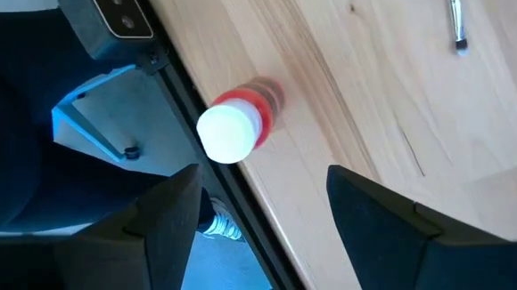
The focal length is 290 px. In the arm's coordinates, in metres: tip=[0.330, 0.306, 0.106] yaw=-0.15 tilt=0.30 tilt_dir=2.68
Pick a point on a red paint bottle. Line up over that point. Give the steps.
Red paint bottle: at (237, 129)
Going straight down, the gripper lands at: (298, 113)
Gap right in the image ≈ -0.017 m
Gap up in the image ≈ 0.014 m, after correcting for the viewing angle (in raw pixels, the point is below the landing spot)
Image right, in the arm's axes = (cos(yaw), sin(yaw)) = (cos(-0.15), sin(-0.15)) = (0.989, -0.149)
Image up, in the arm's axes = (-sin(yaw), cos(yaw)) = (0.149, 0.989)
Move = gap right × image right + gap up × image up = -0.017 × (0.989, -0.149) + 0.014 × (0.149, 0.989) = (-0.015, 0.016) m
New position = tip + move = (0.330, 0.306) + (-0.015, 0.016) = (0.315, 0.322) m
Distance to move = √((-0.015)² + 0.016²) = 0.022 m
Already lined up (within 0.02 m)? 0.022 ≥ 0.02, so no
